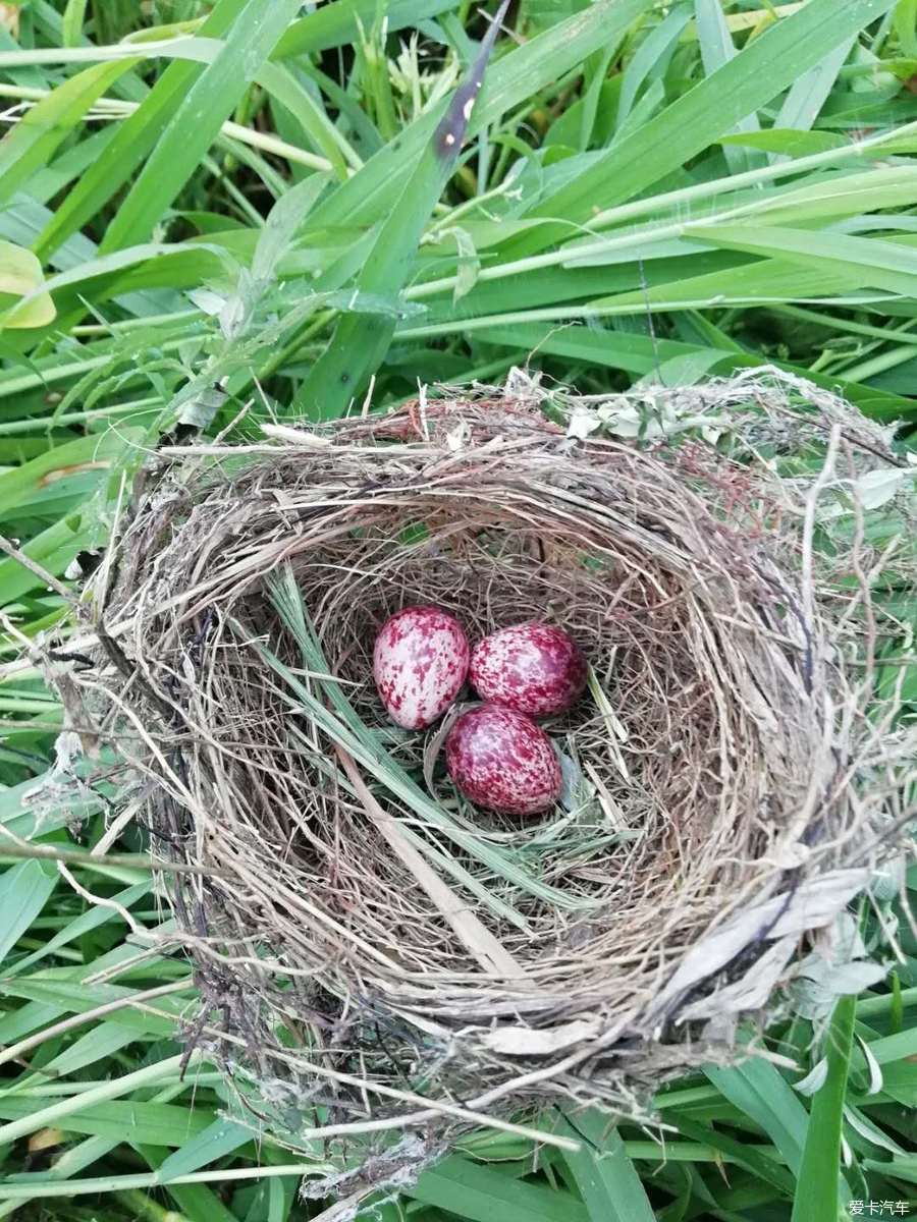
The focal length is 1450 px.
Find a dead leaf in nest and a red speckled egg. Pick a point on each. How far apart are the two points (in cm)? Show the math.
Dead leaf in nest: pixel (440, 740), depth ≈ 29.6 cm
Red speckled egg: pixel (420, 665), depth ≈ 28.6 cm
Offset across the image ≈ 1.6 cm
Depth offset = 29.6 - 28.6 = 1.0 cm
Distance = √(offset across the image² + depth offset²) = √(1.6² + 1.0²) = 1.9 cm
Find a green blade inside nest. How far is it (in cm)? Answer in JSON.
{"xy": [390, 770], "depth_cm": 28.7}
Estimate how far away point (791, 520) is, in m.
0.258
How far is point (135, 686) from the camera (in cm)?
25.8
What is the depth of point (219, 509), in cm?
26.6
